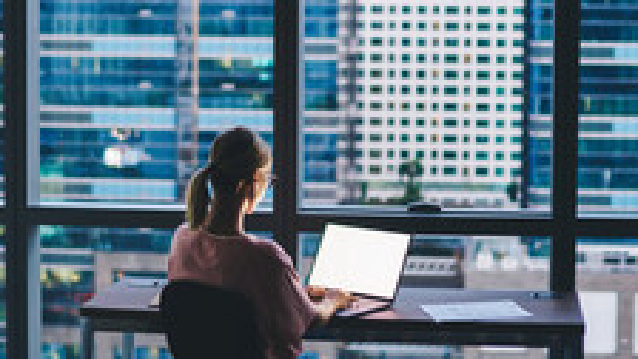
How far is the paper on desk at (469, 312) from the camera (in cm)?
322.5
